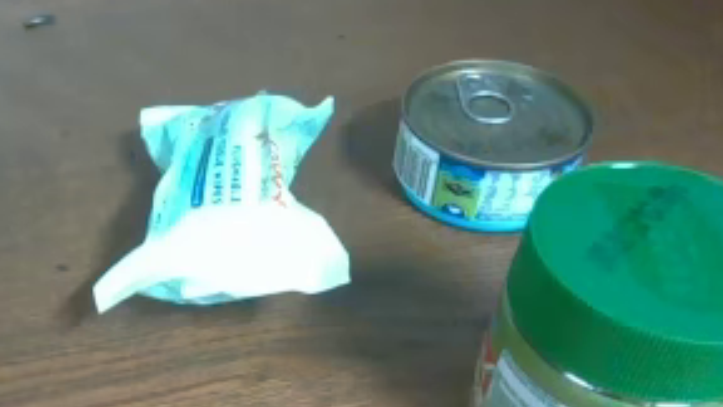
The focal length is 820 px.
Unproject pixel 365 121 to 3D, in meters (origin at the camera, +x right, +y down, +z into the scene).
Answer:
(0.000, -0.038, 0.397)

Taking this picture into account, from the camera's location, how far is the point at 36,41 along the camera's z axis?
433mm

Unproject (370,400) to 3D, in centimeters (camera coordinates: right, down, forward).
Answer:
(0.3, 6.6, 27.4)

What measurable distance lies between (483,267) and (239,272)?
0.109 m

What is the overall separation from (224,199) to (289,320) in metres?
0.056

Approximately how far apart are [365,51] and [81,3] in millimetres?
169

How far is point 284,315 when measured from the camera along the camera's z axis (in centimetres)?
29.9

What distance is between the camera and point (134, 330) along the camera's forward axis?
0.936 ft

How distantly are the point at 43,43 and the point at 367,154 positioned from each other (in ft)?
0.635

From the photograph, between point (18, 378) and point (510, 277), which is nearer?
point (510, 277)

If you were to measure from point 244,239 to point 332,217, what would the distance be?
0.283ft

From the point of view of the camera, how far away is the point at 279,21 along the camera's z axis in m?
0.466

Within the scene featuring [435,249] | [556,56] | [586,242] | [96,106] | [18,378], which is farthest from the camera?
[556,56]

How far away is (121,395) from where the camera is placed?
0.263m

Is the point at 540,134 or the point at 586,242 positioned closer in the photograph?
the point at 586,242

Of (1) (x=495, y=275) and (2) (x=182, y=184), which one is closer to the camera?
(2) (x=182, y=184)

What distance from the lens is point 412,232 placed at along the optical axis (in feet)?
1.120

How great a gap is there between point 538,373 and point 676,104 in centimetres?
25.1

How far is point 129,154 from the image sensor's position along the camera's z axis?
0.363 metres

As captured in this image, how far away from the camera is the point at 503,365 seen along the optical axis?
0.230m

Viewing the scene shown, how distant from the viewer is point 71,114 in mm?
384

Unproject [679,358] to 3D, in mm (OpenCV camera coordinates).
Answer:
(71, 36, 199)

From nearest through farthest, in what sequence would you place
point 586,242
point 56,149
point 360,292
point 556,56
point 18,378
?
1. point 586,242
2. point 18,378
3. point 360,292
4. point 56,149
5. point 556,56
